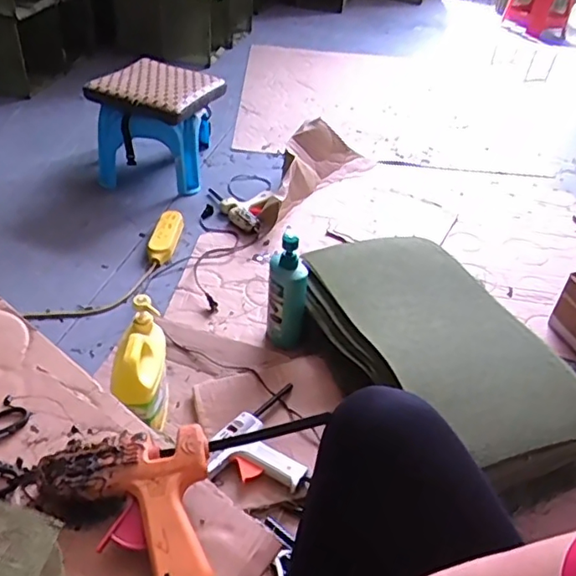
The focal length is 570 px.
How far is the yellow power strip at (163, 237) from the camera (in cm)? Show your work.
Endpoints: (176, 210), (154, 263)
Real span ≈ 14.3 cm
Span in the image = √((176 - 154)² + (263 - 210)²) = 57 px
Distance = focal length · real span / span in the image = 570 · 14.3 / 57 = 143.0 cm
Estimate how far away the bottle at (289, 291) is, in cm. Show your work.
Endpoints: (290, 233), (284, 349)
Real span ≈ 22.8 cm
Span in the image = √((290 - 284)² + (349 - 233)²) = 116 px
Distance = focal length · real span / span in the image = 570 · 22.8 / 116 = 112.0 cm
